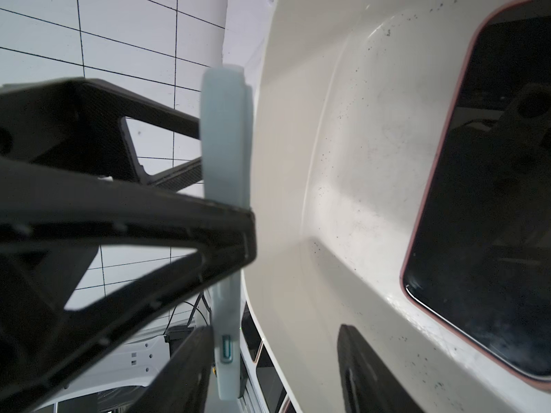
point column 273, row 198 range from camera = 25.1 cm
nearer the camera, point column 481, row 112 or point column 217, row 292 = Point column 217, row 292
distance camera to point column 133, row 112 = 10.6 cm
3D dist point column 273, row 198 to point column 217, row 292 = 17.8 cm
